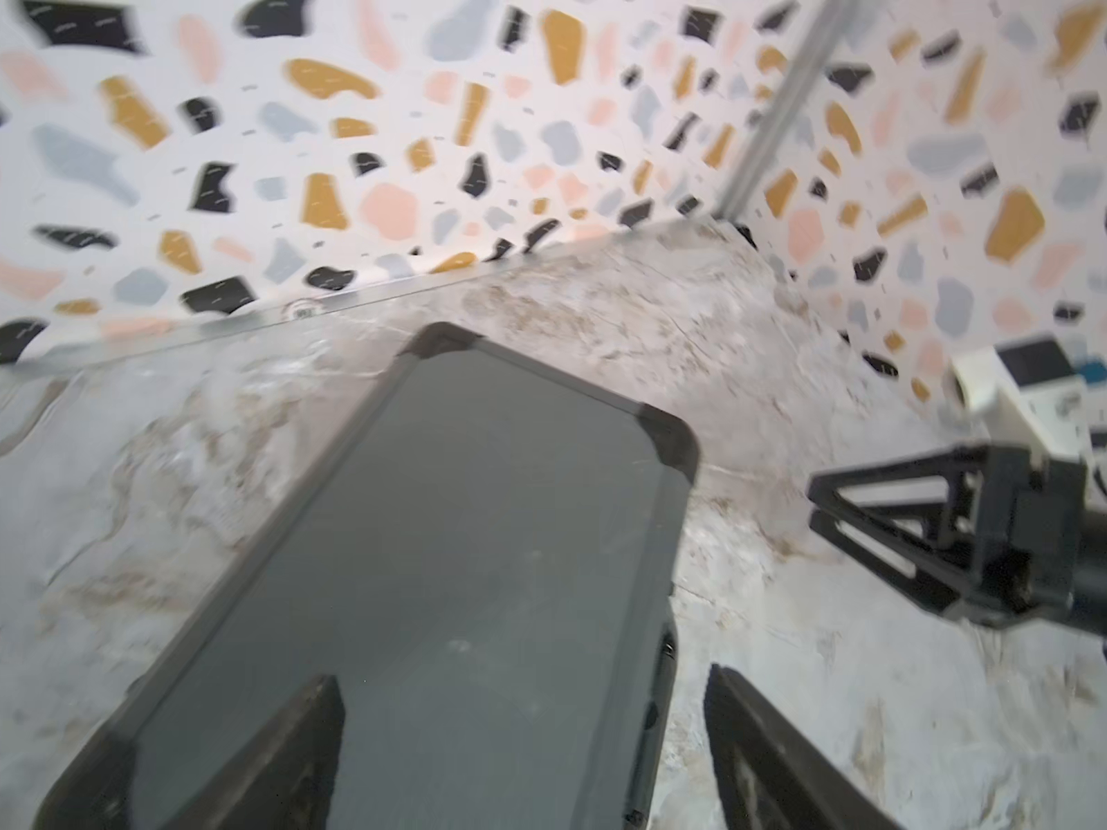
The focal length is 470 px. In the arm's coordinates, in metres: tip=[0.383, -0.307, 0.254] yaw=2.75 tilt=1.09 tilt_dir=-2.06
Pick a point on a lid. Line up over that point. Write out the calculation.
Lid: at (444, 561)
Going straight down, the gripper lands at: (466, 744)
Gap right in the image ≈ -0.018 m
Gap up in the image ≈ 0.078 m
Image right, in the arm's axes = (cos(yaw), sin(yaw)) = (cos(2.75), sin(2.75)) = (-0.924, 0.382)
Image up, in the arm's axes = (-sin(yaw), cos(yaw)) = (-0.382, -0.924)
Move = gap right × image right + gap up × image up = -0.018 × (-0.924, 0.382) + 0.078 × (-0.382, -0.924) = (-0.013, -0.079) m
New position = tip + move = (0.383, -0.307) + (-0.013, -0.079) = (0.370, -0.386) m
Length of the move = √((-0.013)² + (-0.079)²) = 0.080 m
Lined up already (within 0.02 m)? 0.080 ≥ 0.02, so no
